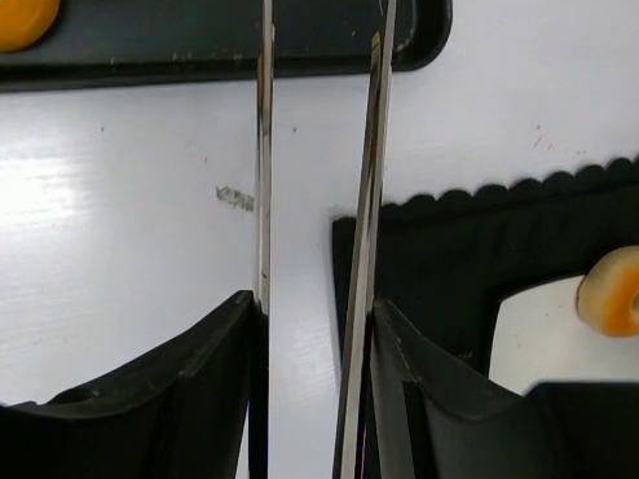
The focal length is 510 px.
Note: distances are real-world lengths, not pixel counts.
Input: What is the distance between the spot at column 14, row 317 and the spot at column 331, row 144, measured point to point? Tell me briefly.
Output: About 22.4 centimeters, straight-line.
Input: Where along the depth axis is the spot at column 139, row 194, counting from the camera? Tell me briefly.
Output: Around 31.2 centimeters.
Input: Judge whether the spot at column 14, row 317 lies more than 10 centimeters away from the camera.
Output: Yes
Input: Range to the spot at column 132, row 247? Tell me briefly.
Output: Somewhere near 31.5 centimeters.
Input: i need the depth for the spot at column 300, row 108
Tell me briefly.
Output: About 34.1 centimeters from the camera.
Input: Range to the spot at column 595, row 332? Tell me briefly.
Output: It's about 46.8 centimeters away.
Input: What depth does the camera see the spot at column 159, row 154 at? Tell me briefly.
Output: I'd estimate 31.3 centimeters.
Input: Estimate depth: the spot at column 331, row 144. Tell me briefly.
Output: I'd estimate 35.3 centimeters.
